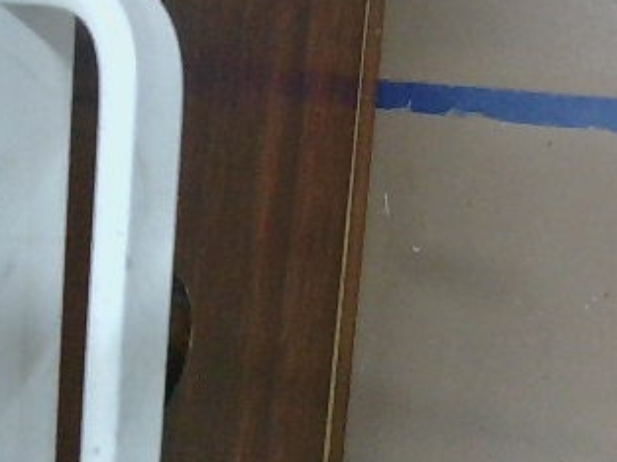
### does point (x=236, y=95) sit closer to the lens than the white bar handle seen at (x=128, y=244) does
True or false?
False

